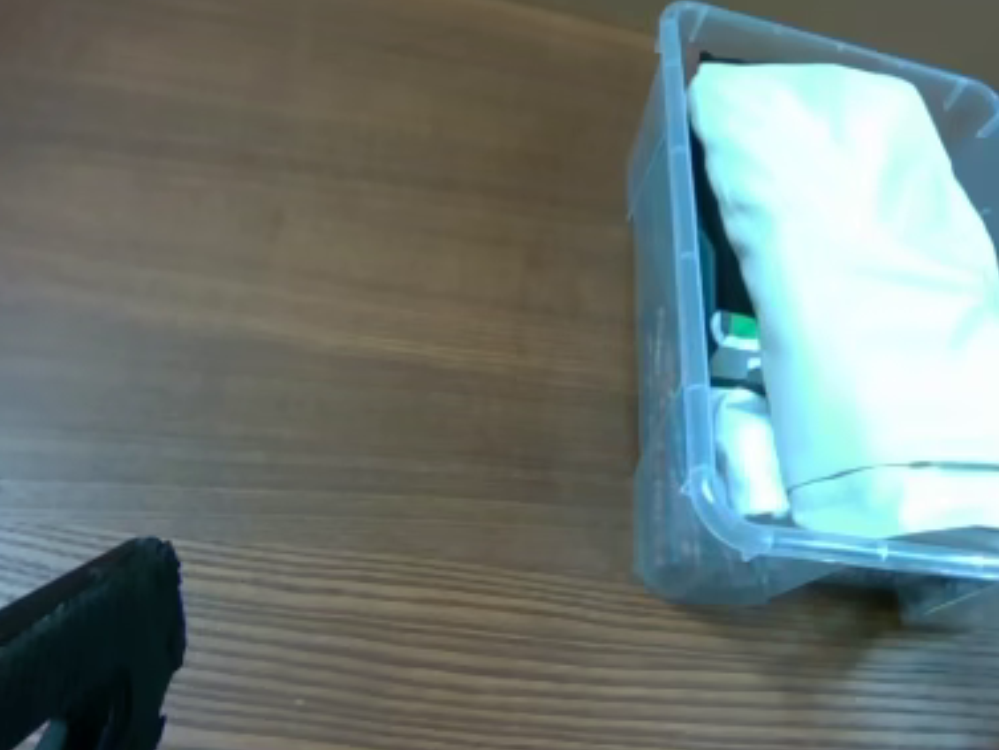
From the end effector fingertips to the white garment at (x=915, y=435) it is 36.1 centimetres.
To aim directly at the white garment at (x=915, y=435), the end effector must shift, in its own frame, down.
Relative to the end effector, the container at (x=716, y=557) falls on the right.
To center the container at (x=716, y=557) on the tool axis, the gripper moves 5.4 centimetres to the right and 22.6 centimetres down.
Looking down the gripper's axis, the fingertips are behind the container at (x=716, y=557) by 23.6 centimetres.
